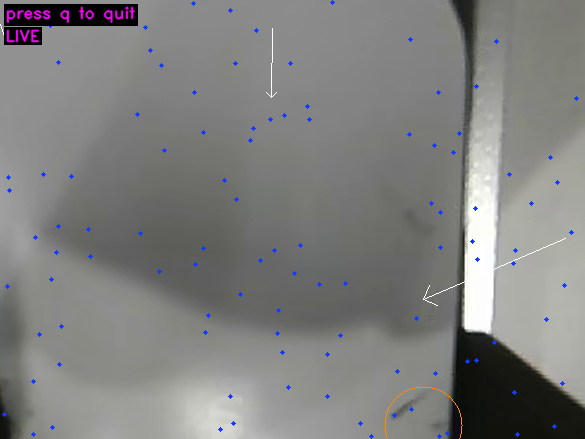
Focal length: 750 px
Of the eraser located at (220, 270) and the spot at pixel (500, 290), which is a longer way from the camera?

The spot at pixel (500, 290)

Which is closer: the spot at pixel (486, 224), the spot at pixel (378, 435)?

The spot at pixel (378, 435)

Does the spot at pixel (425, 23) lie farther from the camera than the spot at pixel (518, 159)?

Nope

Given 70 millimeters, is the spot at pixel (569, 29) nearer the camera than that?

Nope

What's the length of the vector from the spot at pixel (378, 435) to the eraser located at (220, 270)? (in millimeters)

34 millimeters

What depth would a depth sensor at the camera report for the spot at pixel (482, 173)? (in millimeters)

132 millimeters

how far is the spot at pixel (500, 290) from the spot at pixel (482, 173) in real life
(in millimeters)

25 millimeters

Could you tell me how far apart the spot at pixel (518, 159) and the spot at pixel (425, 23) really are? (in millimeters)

51 millimeters

